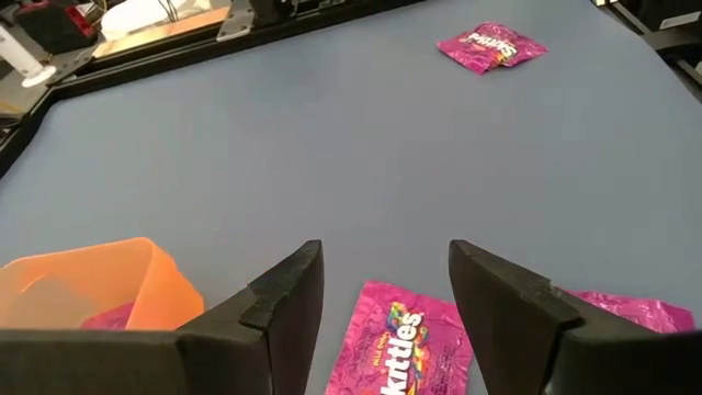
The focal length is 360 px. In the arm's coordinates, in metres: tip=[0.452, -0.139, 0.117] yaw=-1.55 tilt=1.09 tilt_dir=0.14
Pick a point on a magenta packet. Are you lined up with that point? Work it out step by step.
Magenta packet: pixel (406, 356)
Going straight down, the gripper lands at: (418, 372)
Error right in the image ≈ -0.006 m
Error up in the image ≈ 0.008 m
Image right, in the arm's axes = (cos(yaw), sin(yaw)) = (cos(-1.55), sin(-1.55)) = (0.021, -1.000)
Image up, in the arm's axes = (-sin(yaw), cos(yaw)) = (1.000, 0.021)
Move = error right × image right + error up × image up = -0.006 × (0.021, -1.000) + 0.008 × (1.000, 0.021) = (0.008, 0.006) m
Goal = tip + move = (0.452, -0.139) + (0.008, 0.006) = (0.460, -0.133) m
Distance to move = √(0.008² + 0.006²) = 0.010 m
Lined up (within 0.02 m)? 0.010 < 0.02, so yes
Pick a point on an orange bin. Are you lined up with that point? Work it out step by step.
Orange bin: pixel (64, 285)
Going straight down, the gripper lands at: (418, 372)
Error right in the image ≈ -0.239 m
Error up in the image ≈ 0.062 m
Image right, in the arm's axes = (cos(yaw), sin(yaw)) = (cos(-1.55), sin(-1.55)) = (0.021, -1.000)
Image up, in the arm's axes = (-sin(yaw), cos(yaw)) = (1.000, 0.021)
Move = error right × image right + error up × image up = -0.239 × (0.021, -1.000) + 0.062 × (1.000, 0.021) = (0.057, 0.240) m
Goal = tip + move = (0.452, -0.139) + (0.057, 0.240) = (0.509, 0.101) m
Distance to move = √(0.057² + 0.240²) = 0.247 m
Lined up (within 0.02 m)? 0.247 ≥ 0.02, so no
